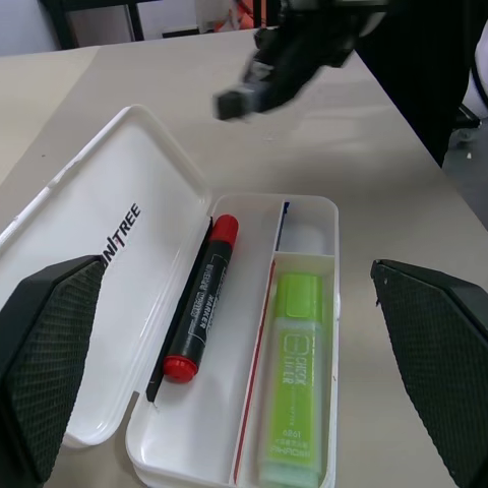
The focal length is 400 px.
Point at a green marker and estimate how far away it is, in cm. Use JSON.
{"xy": [290, 449], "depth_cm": 17.3}
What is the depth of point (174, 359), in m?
0.20
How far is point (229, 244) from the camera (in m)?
0.26
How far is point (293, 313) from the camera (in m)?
0.22
